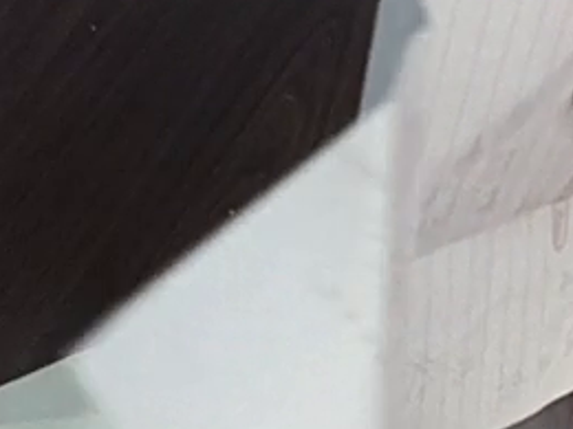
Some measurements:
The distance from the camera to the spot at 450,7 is 13.0 centimetres.
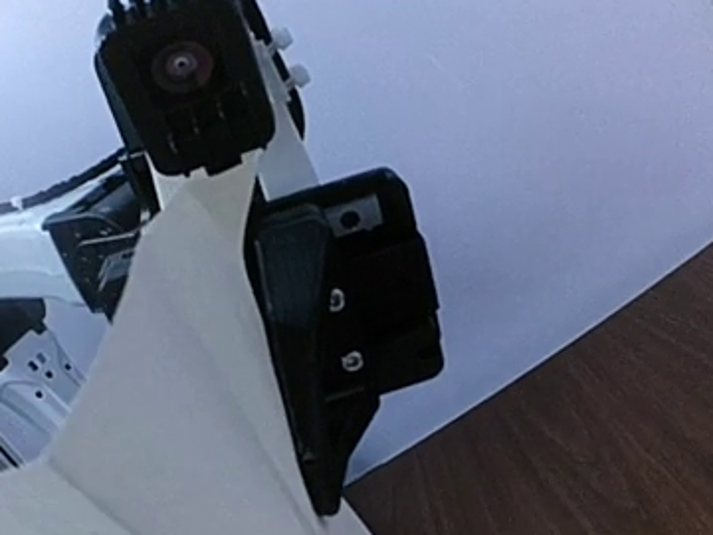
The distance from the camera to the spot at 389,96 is 66.3 centimetres.
